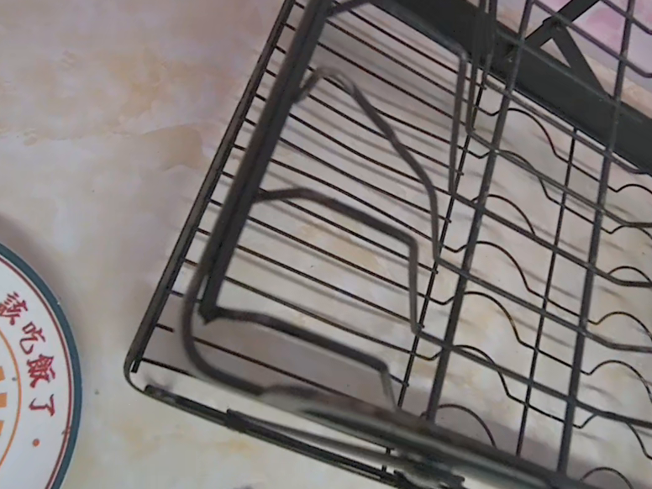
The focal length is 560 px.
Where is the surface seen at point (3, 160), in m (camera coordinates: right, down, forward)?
(-0.174, -0.045, 0.331)

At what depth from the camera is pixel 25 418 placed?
30.7 centimetres

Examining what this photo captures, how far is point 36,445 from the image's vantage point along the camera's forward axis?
0.304 metres

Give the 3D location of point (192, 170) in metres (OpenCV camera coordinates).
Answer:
(-0.080, -0.044, 0.359)

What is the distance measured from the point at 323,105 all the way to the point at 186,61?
0.092 m

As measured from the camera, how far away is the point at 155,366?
1.097 ft

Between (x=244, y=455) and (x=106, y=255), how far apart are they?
132 millimetres

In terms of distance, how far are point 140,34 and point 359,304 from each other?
213 mm

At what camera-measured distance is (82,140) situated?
1.129 ft

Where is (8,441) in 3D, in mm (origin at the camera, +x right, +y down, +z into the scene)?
(-152, 89, 304)

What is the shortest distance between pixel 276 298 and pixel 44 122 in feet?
0.535

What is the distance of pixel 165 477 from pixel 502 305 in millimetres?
240

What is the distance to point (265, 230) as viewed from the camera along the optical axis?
36.6 cm

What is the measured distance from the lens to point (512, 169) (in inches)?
16.85

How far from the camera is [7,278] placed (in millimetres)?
309

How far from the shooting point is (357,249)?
37.9 cm

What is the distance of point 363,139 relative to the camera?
1.295ft

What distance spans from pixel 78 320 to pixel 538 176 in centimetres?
32.4
